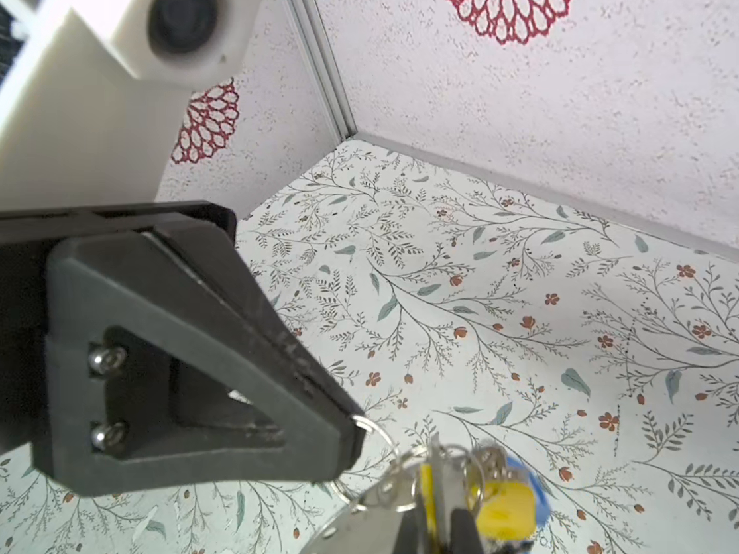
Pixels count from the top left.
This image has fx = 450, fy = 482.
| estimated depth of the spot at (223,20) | 12.0cm |
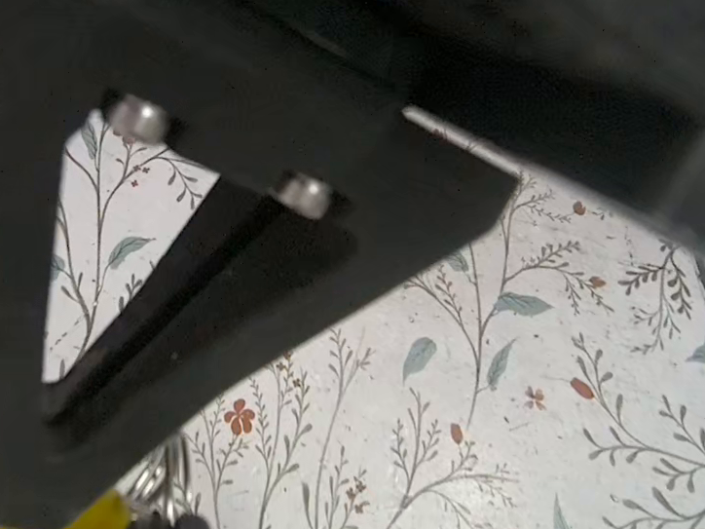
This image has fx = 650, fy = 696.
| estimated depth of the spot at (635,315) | 40.0cm |
